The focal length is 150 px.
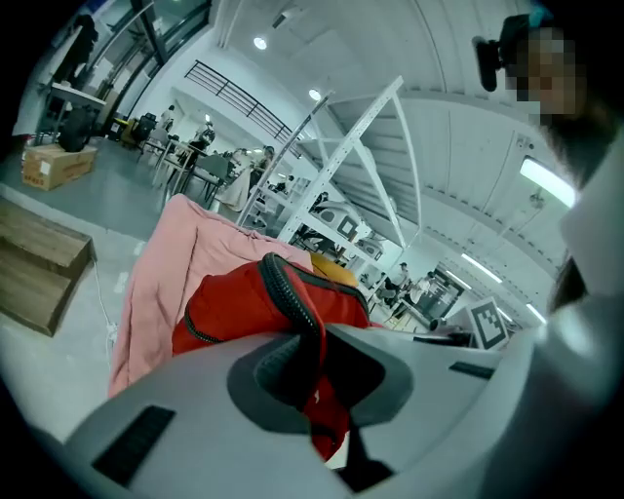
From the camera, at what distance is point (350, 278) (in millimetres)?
1159

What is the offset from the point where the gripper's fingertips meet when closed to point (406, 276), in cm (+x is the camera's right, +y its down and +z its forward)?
(299.2, 80.1, 410.3)

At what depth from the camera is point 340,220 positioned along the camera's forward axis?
105.5cm

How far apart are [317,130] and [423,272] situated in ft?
17.684

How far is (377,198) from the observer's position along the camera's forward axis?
3.291 ft

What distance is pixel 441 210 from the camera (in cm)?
245.9

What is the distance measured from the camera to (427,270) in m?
4.242

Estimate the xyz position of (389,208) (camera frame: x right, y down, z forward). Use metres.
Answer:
(0.577, -0.311, 1.005)

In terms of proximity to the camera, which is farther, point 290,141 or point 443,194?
point 443,194

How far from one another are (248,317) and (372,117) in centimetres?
85.1

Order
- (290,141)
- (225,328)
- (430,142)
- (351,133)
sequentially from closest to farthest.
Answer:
(225,328), (351,133), (290,141), (430,142)

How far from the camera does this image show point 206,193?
83.53 inches

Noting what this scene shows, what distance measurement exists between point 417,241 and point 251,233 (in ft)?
17.949

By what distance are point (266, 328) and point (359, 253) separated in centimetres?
108.2

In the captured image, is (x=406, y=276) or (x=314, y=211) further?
(x=406, y=276)

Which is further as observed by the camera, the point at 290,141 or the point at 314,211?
the point at 314,211

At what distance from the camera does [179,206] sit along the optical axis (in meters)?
0.360

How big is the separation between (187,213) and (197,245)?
10.8 cm

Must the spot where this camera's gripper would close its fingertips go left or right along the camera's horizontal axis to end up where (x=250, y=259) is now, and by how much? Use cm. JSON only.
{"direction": "left", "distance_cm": 23.5}

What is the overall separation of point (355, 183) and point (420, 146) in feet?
5.478

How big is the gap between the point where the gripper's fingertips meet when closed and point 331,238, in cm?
71.2

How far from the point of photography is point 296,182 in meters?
4.883

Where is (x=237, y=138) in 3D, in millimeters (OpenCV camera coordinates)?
(-2555, -3798, 4018)

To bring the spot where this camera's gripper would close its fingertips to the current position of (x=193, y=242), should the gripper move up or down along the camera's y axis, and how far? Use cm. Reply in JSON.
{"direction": "up", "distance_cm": 7.8}

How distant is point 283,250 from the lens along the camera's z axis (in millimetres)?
612

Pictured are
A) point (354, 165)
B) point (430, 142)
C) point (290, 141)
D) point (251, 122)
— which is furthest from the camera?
point (251, 122)

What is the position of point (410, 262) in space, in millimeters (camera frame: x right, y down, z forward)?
(3381, 447, 4491)
